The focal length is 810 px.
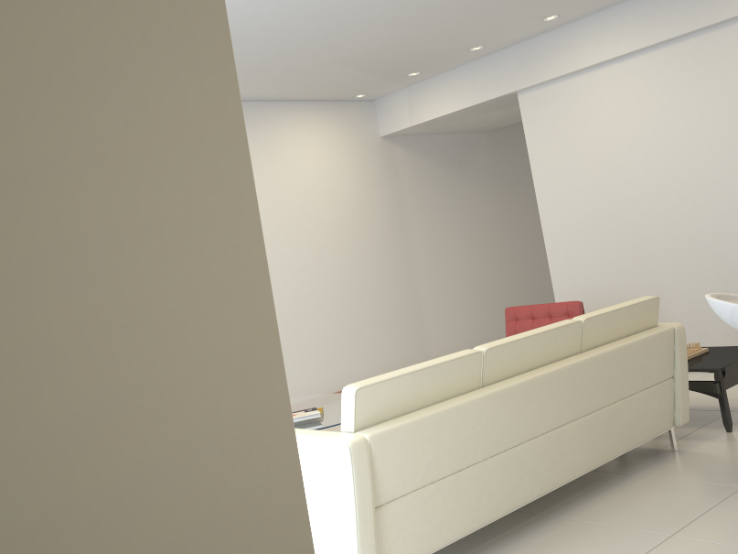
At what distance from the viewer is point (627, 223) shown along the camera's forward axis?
7.21 metres

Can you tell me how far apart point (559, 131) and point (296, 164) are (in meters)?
2.69

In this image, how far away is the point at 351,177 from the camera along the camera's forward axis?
8922 millimetres

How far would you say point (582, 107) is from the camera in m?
7.36

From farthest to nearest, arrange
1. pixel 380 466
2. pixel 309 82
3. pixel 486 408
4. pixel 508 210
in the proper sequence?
pixel 508 210, pixel 309 82, pixel 486 408, pixel 380 466

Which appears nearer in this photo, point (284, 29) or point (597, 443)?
point (597, 443)

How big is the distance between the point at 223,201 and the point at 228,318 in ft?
0.51

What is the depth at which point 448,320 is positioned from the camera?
9700 millimetres

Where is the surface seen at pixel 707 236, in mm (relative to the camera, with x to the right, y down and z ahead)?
(2763, -335, 6699)

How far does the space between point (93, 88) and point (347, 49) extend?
240 inches

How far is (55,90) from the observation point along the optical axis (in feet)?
3.06

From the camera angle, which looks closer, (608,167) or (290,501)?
(290,501)

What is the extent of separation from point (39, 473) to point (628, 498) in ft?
12.6

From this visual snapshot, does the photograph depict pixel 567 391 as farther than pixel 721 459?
No

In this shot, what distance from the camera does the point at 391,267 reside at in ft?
30.1

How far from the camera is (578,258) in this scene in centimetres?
765

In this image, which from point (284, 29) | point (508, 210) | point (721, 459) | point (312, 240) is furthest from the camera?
point (508, 210)

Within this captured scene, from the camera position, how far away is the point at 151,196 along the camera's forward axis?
1003 millimetres

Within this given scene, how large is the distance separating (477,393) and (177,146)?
280 centimetres

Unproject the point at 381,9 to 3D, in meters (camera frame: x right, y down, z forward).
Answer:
(0.10, -1.97, 5.84)

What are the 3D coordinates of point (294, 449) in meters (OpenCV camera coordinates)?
(-0.10, 0.23, 1.11)

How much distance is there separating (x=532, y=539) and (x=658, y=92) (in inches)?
172

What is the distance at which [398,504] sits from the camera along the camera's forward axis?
332 cm
